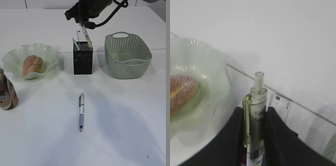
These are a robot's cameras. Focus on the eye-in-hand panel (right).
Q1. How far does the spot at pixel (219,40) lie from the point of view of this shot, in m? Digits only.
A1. 0.451

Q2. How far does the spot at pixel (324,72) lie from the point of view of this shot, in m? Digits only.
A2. 0.424

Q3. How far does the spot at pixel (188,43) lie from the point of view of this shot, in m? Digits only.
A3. 0.378

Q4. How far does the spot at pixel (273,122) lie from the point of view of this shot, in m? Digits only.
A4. 0.094

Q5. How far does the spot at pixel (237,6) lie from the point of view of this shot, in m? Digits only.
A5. 0.516

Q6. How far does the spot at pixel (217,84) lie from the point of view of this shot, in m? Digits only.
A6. 0.360

